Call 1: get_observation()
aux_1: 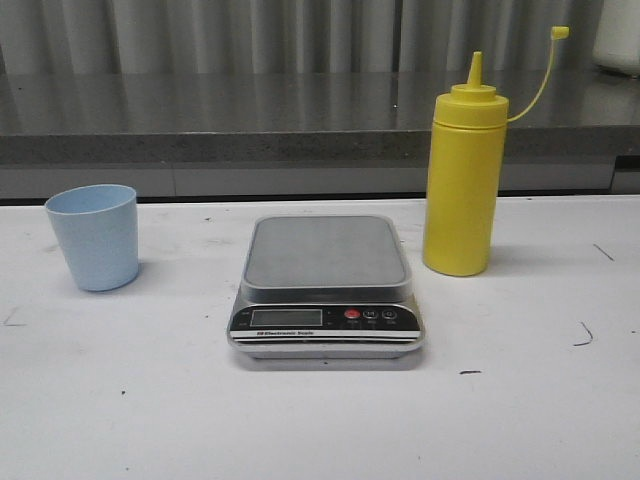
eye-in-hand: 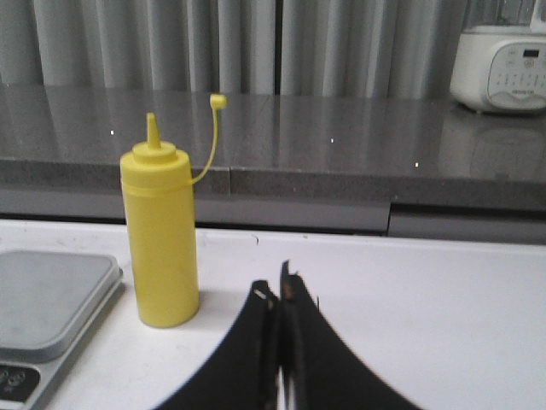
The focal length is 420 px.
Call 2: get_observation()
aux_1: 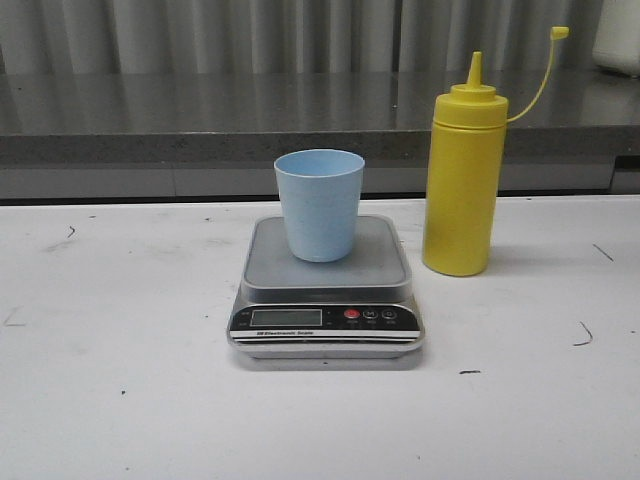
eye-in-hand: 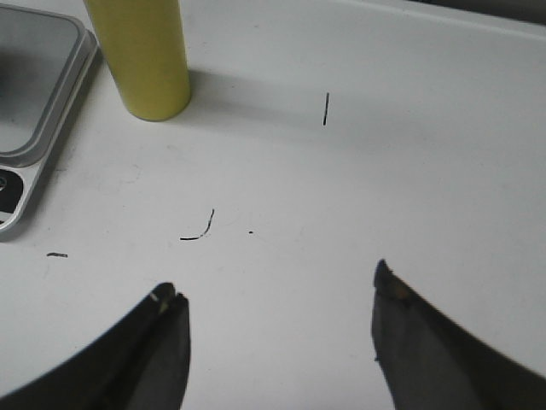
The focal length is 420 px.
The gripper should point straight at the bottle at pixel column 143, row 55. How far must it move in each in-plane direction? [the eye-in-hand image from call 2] Adjust 0.10 metres to the left and 0.06 metres up.
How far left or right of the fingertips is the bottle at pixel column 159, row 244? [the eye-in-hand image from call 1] Estimate: 0.11 metres to the left.
